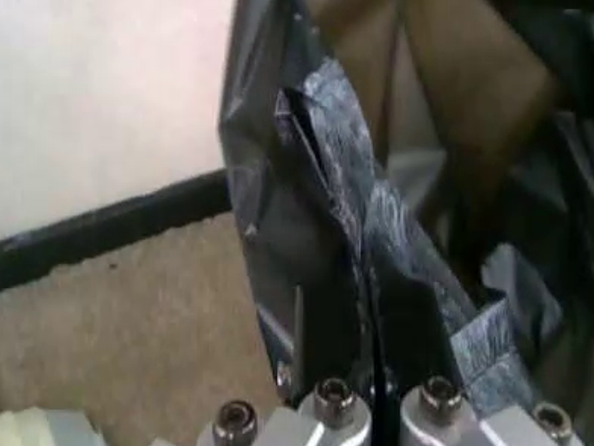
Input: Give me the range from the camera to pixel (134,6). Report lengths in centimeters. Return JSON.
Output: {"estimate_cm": 41.7}
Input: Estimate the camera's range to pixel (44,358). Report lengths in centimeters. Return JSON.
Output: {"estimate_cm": 49.8}
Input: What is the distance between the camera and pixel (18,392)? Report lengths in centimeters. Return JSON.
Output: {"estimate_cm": 48.1}
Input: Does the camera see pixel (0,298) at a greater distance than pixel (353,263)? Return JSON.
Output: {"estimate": true}
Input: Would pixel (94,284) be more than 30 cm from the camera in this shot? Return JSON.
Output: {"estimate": true}
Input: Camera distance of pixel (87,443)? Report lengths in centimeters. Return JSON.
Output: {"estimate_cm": 42.0}
